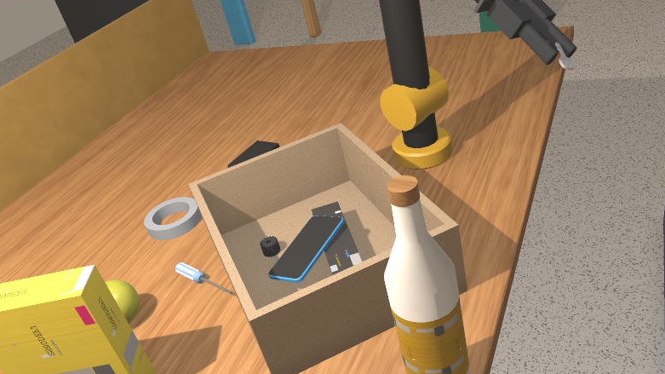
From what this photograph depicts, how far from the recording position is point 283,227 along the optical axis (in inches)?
43.36

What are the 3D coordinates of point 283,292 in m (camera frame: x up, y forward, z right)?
(-0.166, 0.953, -0.078)

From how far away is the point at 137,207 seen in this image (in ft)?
4.234

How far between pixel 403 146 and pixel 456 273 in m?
0.394

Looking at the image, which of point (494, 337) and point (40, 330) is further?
point (494, 337)

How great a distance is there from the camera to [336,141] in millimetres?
1136

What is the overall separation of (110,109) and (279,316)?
116.3 cm

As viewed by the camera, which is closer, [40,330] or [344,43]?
[40,330]

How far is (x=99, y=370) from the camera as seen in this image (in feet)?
2.577

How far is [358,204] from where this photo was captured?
1111mm

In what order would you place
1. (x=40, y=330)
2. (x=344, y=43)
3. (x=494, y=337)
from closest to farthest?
(x=40, y=330) < (x=494, y=337) < (x=344, y=43)

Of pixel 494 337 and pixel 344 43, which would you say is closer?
pixel 494 337

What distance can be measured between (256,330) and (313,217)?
0.994 ft

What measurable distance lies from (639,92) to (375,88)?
4.777ft

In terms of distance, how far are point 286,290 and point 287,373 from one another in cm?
17.2

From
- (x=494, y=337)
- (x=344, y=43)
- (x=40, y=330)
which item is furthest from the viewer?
(x=344, y=43)

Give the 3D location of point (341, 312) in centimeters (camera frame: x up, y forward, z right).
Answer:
(-16.4, 79.6, 1.2)

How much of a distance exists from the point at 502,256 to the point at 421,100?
33.1 cm

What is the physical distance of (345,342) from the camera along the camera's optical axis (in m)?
0.823

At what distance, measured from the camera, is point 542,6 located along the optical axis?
0.910 meters

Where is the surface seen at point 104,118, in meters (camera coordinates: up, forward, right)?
(0.189, 1.688, -0.633)

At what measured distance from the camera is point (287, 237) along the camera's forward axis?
107.4 cm

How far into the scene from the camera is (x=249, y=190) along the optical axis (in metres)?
1.109
